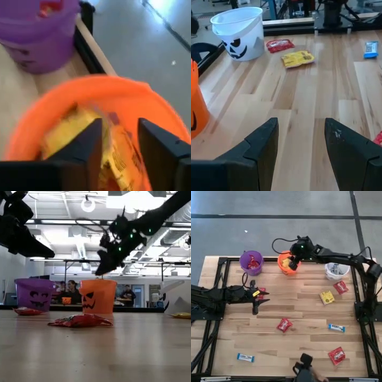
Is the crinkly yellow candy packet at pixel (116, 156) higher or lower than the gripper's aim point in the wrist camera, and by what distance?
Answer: down: 1.9 inches
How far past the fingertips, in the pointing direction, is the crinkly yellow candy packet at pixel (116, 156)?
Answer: 1.1 inches
